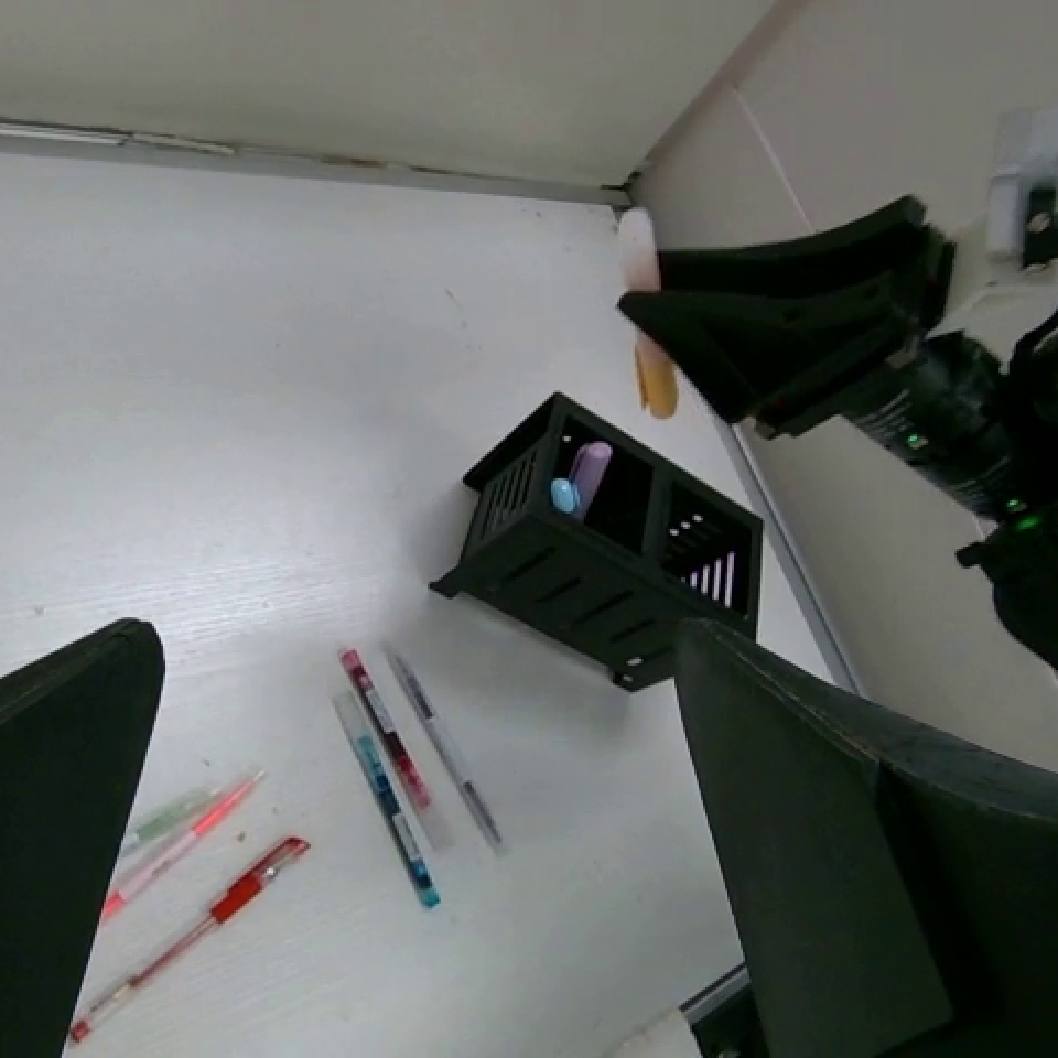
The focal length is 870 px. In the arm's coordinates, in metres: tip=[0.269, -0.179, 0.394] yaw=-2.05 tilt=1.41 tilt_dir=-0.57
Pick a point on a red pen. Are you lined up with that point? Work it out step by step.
Red pen: pixel (263, 871)
Going straight down, the gripper lands at: (94, 883)
Offset right in the picture ~ 0.088 m
Offset up in the picture ~ 0.011 m
Picture right, in the arm's axes = (cos(yaw), sin(yaw)) = (cos(-2.05), sin(-2.05)) = (-0.461, -0.887)
Picture up, in the arm's axes = (-sin(yaw), cos(yaw)) = (0.887, -0.461)
Move = offset right * picture right + offset up * picture up = 0.088 * (-0.461, -0.887) + 0.011 * (0.887, -0.461) = (-0.031, -0.083) m
New position = tip + move = (0.269, -0.179) + (-0.031, -0.083) = (0.238, -0.262) m
Distance to move = sqrt((-0.031)**2 + (-0.083)**2) = 0.089 m
Lined up (within 0.02 m)? 0.089 >= 0.02, so no
